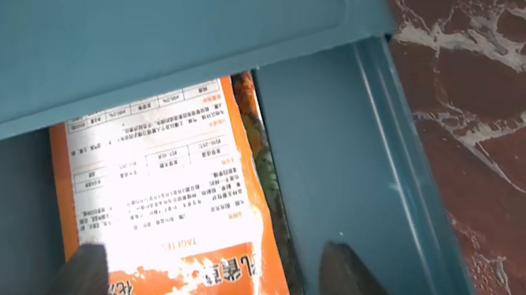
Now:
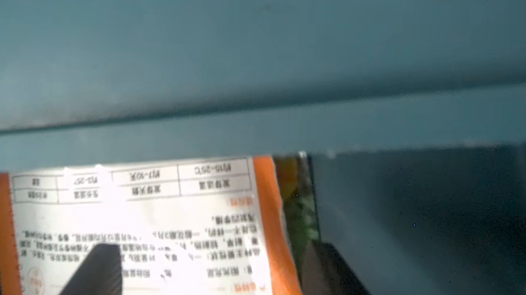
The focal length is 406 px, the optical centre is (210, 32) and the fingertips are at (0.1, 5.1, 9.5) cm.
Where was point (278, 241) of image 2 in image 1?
[252, 178]
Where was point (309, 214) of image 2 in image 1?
[269, 164]
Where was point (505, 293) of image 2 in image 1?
[381, 189]
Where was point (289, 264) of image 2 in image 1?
[259, 192]
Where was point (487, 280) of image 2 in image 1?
[365, 180]
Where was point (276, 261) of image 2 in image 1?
[251, 191]
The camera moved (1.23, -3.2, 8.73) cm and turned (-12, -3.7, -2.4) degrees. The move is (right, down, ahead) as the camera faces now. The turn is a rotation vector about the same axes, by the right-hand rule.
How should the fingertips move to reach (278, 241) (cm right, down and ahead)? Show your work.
In image 1: (252, 178)
Lens distortion: small
Without the rotation = (252, 178) rotated by (12, 3.7, 2.4) degrees = (272, 90)
Disparity in y = 90 - 241 = -151 px
Pixels from centre = 90 - 32 = 58 px
Depth = (focal length · move down - pixels from centre · move ahead) / disparity = (406 · (-3.2) - 58 · 8.73) / (-151) = (-1299.2 - 506.34) / (-151) = -1805.54 / (-151) = 12.0 cm
Right of the camera ≈ 2.0 cm
Down from the camera ≈ 5.8 cm
Offset = (right, down, depth) - fingertips = (2.0, 5.8, 12.0) - (0.1, 5.1, 9.5) = (1.9, 0.7, 2.5) cm
Between the fingers? no
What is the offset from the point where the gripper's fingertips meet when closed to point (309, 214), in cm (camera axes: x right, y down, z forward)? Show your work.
In image 1: (269, 164)
Lens distortion: small
Without the rotation = (269, 164) rotated by (12, 3.7, 2.4) degrees = (289, 78)
Disparity in y = 78 - 214 = -136 px
Pixels from centre = 78 - 32 = 46 px
Depth = (focal length · move down - pixels from centre · move ahead) / disparity = (406 · (-3.2) - 46 · 8.73) / (-136) = (-1299.2 - 401.58) / (-136) = -1700.78 / (-136) = 12.5 cm
Right of the camera ≈ 3.0 cm
Down from the camera ≈ 5.2 cm
Offset = (right, down, depth) - fingertips = (3.0, 5.2, 12.5) - (0.1, 5.1, 9.5) = (2.9, 0.1, 3.0) cm
Between the fingers? no
